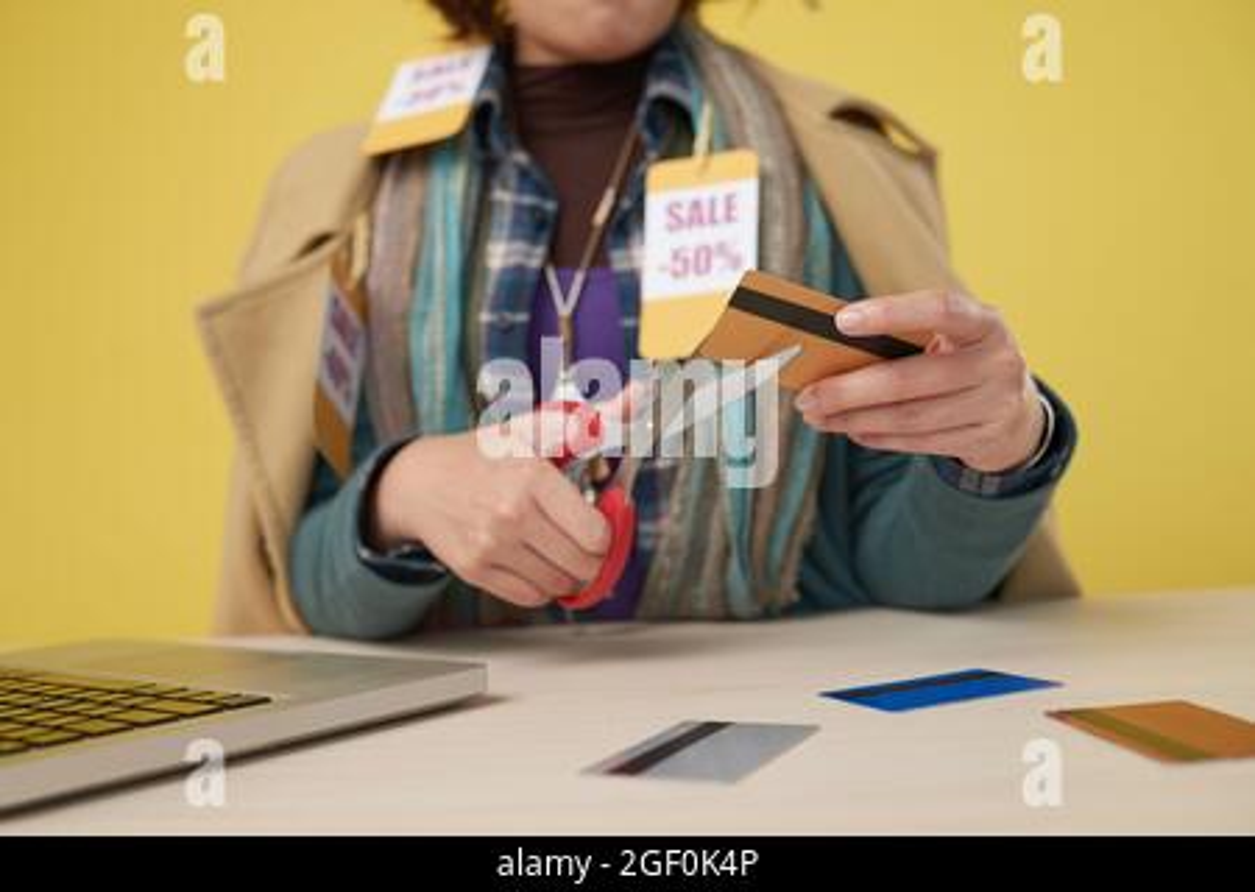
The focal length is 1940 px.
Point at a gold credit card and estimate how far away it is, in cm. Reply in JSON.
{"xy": [796, 324], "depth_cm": 79.5}
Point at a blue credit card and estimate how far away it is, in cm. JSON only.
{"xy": [941, 689], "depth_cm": 80.3}
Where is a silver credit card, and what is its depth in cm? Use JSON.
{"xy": [704, 751], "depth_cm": 71.4}
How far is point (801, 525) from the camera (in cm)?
112.3
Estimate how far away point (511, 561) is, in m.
0.950
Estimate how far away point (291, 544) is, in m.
1.127
